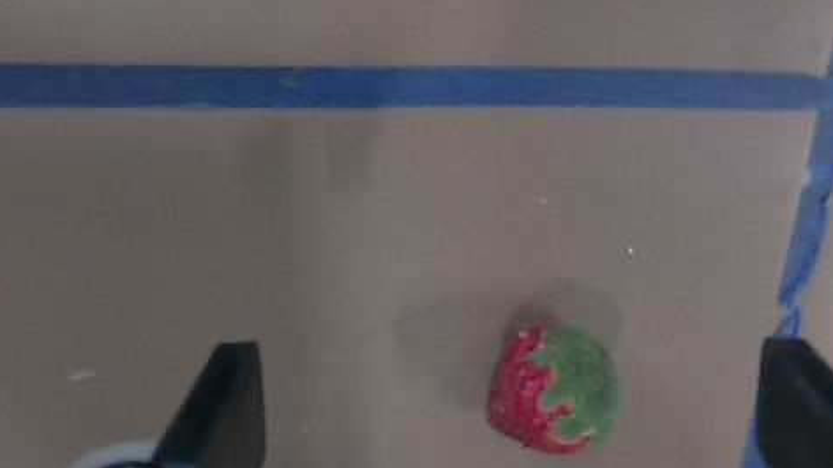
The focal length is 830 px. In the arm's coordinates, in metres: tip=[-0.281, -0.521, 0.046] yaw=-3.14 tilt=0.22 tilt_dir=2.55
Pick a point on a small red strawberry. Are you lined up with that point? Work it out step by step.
Small red strawberry: at (553, 392)
Going straight down, the gripper lands at: (460, 251)
Error right in the image ≈ 0.017 m
Error up in the image ≈ -0.026 m
Image right, in the arm's axes = (cos(yaw), sin(yaw)) = (cos(-3.14), sin(-3.14)) = (-1.000, -0.002)
Image up, in the arm's axes = (-sin(yaw), cos(yaw)) = (0.002, -1.000)
Move = error right × image right + error up × image up = 0.017 × (-1.000, -0.002) + (-0.026) × (0.002, -1.000) = (-0.017, 0.026) m
Target = tip + move = (-0.281, -0.521) + (-0.017, 0.026) = (-0.298, -0.495) m
Distance to move = √((-0.017)² + 0.026²) = 0.031 m
Lined up (within 0.02 m)? 0.031 ≥ 0.02, so no
